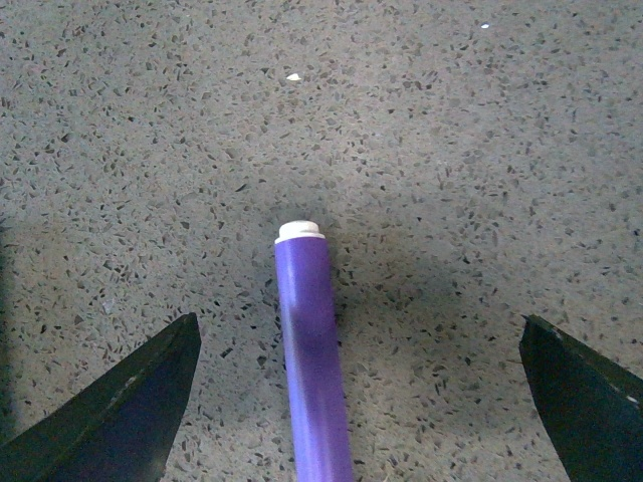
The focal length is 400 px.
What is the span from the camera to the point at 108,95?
0.141 m

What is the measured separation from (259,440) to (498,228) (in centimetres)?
9.9

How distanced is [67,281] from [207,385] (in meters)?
0.057

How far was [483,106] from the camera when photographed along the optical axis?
0.137 metres

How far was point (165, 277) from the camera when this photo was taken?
0.419ft

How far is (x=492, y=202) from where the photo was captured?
0.130 meters

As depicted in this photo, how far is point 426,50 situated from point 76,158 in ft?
0.418

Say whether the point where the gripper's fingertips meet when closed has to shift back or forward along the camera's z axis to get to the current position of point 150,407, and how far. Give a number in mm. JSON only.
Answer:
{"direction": "back", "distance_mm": 26}

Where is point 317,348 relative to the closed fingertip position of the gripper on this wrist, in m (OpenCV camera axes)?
(-0.010, 0.007, 0.011)

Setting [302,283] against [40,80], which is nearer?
[302,283]

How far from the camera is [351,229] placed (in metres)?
0.129

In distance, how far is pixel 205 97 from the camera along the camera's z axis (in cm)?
13.9

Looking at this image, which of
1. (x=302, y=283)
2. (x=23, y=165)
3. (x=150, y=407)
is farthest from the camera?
(x=23, y=165)

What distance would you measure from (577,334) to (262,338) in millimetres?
97

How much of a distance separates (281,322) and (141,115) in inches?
3.45

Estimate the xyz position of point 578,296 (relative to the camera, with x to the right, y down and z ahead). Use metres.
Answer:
(0.080, 0.016, 0.124)

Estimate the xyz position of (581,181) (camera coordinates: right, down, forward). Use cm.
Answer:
(8.6, -2.2, 13.1)

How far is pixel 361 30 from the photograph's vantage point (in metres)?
0.144

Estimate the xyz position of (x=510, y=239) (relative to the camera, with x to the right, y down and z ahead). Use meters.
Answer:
(0.061, -0.002, 0.128)

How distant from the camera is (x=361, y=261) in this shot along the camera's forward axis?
0.418 feet

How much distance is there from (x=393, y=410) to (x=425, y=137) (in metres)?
0.088

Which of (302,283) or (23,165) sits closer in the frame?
(302,283)

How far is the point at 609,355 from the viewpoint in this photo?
0.121 m

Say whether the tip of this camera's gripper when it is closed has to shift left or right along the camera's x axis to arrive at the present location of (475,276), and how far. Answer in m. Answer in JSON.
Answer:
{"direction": "right", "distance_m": 0.040}

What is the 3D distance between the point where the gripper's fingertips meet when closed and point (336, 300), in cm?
2.4

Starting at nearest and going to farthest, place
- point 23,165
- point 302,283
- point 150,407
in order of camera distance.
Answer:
point 150,407
point 302,283
point 23,165

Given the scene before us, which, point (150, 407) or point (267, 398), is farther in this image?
point (267, 398)
